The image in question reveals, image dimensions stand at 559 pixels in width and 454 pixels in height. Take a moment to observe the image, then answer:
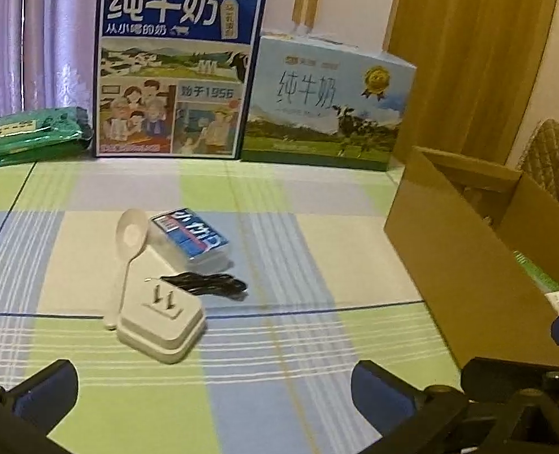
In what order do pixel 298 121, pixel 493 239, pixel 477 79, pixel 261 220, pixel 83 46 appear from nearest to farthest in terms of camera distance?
pixel 493 239
pixel 261 220
pixel 298 121
pixel 477 79
pixel 83 46

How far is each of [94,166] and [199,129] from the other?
16.5cm

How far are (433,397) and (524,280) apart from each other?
27.7 centimetres

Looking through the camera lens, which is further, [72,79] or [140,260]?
[72,79]

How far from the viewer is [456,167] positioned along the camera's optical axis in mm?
529

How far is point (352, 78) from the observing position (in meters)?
0.63

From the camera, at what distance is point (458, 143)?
964mm

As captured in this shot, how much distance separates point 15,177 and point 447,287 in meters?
0.56

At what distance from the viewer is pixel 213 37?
53.6 cm

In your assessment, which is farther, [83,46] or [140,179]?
[83,46]

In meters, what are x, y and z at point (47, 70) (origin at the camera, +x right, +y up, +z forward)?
(-0.788, 0.572, 1.248)

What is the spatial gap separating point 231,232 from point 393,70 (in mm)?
385

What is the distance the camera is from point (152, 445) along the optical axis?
0.26 metres

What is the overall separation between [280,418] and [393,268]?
0.27m

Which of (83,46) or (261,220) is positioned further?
(83,46)

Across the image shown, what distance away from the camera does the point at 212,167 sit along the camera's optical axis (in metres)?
0.62

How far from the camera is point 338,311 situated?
1.388 ft

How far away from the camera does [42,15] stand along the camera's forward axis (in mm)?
1129

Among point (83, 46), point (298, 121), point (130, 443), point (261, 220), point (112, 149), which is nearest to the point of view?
point (130, 443)

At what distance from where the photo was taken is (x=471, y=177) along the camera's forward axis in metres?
0.54

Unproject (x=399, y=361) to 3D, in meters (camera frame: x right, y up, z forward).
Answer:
(0.119, -0.126, 0.382)

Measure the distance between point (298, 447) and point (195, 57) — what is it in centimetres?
49.5

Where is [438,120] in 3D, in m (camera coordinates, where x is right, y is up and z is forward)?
(0.369, 0.246, 0.903)
